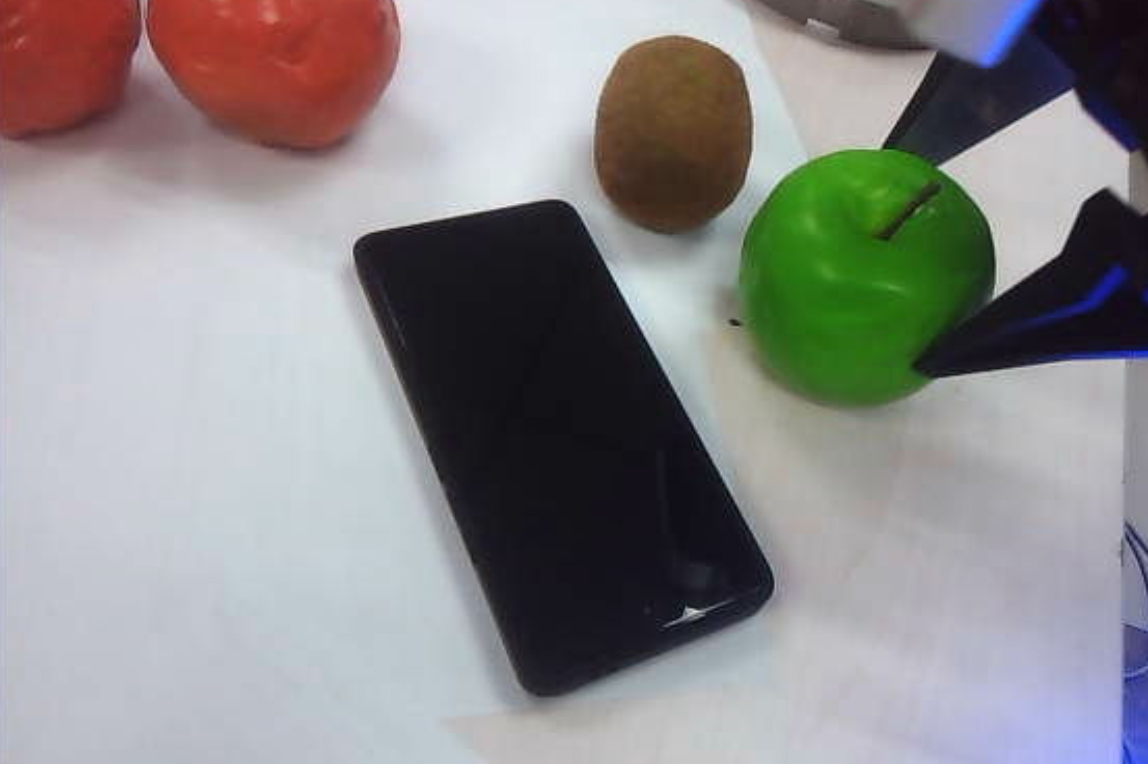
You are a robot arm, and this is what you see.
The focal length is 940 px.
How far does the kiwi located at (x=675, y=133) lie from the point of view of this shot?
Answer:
12.6 in.
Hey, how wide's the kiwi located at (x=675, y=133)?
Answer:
2.2 in.
